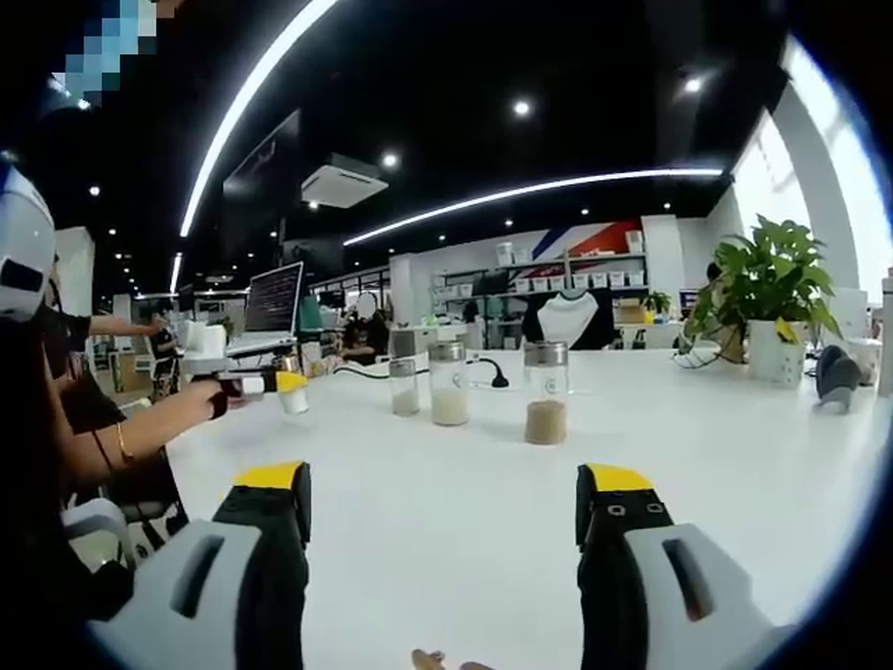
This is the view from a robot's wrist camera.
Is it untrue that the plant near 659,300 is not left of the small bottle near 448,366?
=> No
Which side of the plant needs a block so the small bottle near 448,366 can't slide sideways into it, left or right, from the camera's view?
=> Left
